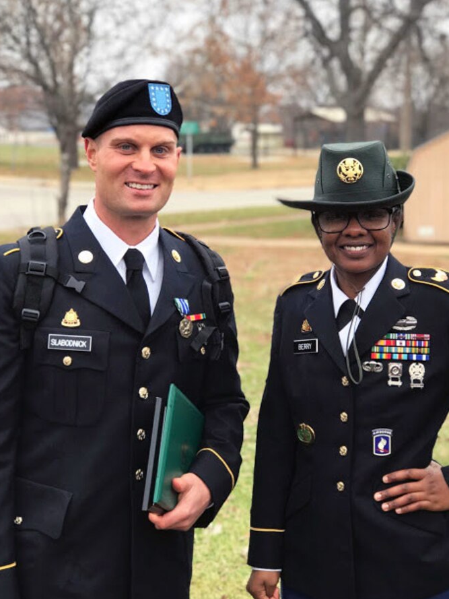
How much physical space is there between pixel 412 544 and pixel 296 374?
557 mm

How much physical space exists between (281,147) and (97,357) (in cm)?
7675

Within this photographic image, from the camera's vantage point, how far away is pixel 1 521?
7.30 feet

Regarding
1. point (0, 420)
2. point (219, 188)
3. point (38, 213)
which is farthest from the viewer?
point (219, 188)

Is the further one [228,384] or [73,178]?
[73,178]

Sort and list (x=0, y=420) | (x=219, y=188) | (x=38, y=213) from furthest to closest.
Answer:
(x=219, y=188) > (x=38, y=213) > (x=0, y=420)

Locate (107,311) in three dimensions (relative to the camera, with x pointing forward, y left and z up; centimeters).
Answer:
(232, 30, -3)

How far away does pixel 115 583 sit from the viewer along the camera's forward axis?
2.37 meters

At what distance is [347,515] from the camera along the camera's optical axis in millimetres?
2454

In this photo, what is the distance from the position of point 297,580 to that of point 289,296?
2.68 feet

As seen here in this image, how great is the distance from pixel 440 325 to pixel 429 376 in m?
0.14

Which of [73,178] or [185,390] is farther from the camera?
[73,178]

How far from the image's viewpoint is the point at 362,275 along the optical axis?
2498 mm

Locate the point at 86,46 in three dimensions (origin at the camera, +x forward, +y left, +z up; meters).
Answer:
(15.17, 2.30, 4.20)

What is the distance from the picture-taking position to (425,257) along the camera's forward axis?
594 inches

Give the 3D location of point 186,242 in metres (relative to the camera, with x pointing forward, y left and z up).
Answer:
(2.67, 0.11, 0.17)

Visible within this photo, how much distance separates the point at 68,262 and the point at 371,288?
830 millimetres

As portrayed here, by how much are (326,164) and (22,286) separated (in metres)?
0.92

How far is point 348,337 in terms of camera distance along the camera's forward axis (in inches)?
97.9

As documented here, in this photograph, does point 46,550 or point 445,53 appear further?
point 445,53

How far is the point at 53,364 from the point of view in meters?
2.27

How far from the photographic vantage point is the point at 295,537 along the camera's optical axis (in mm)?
2552

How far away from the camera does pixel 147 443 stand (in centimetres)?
235
